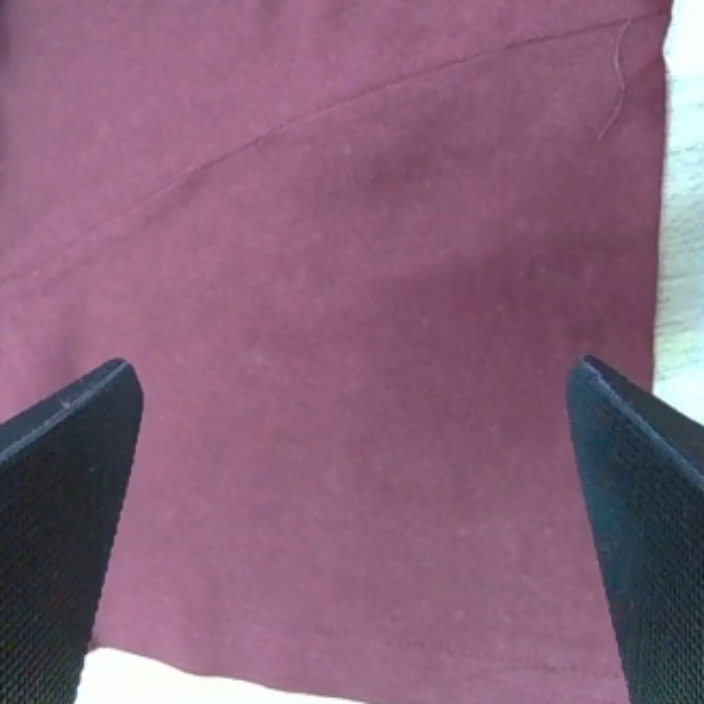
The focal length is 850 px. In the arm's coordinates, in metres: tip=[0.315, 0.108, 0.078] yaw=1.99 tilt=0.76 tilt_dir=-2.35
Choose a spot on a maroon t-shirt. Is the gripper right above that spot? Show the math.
Maroon t-shirt: pixel (334, 177)
Going straight down, the gripper lands at: (441, 303)
Error right in the picture: about -0.028 m
Error up in the picture: about 0.030 m
Picture right, in the arm's axes = (cos(yaw), sin(yaw)) = (cos(1.99), sin(1.99)) = (-0.407, 0.913)
Picture up, in the arm's axes = (-sin(yaw), cos(yaw)) = (-0.913, -0.407)
Move = error right * picture right + error up * picture up = -0.028 * (-0.407, 0.913) + 0.030 * (-0.913, -0.407) = (-0.016, -0.038) m
Target = tip + move = (0.315, 0.108) + (-0.016, -0.038) = (0.299, 0.070) m
Length of the move = sqrt((-0.016)^2 + (-0.038)^2) = 0.041 m
Lined up (within 0.02 m)? 0.041 >= 0.02, so no
